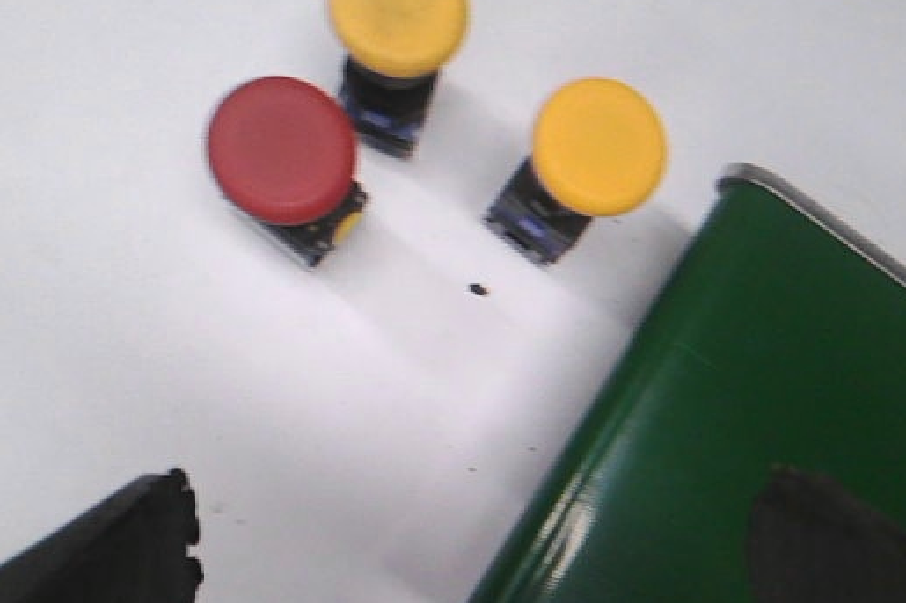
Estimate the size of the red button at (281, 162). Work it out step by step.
Actual size: about 3.8 cm
Opposite edges: (281, 78), (281, 224)
Size in pixels = 224 - 78 = 146 px
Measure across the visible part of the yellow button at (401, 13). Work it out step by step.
Actual size: about 3.6 cm
Opposite edges: (329, 13), (467, 13)
Size in pixels = 467 - 329 = 138 px
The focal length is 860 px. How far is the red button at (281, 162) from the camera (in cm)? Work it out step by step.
Depth = focal length * actual size / size in pixels = 860 * 3.8 / 146 = 22.4 cm
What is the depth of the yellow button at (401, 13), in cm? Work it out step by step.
Depth = focal length * actual size / size in pixels = 860 * 3.6 / 138 = 22.4 cm
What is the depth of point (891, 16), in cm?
33.9
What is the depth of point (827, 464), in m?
0.24
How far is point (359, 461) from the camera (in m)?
0.29
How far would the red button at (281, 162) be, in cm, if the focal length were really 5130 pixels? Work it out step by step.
Depth = focal length * actual size / size in pixels = 5130 * 3.8 / 146 = 133.5 cm
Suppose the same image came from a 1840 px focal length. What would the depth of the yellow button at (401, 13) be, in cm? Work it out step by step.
Depth = focal length * actual size / size in pixels = 1840 * 3.6 / 138 = 48.0 cm
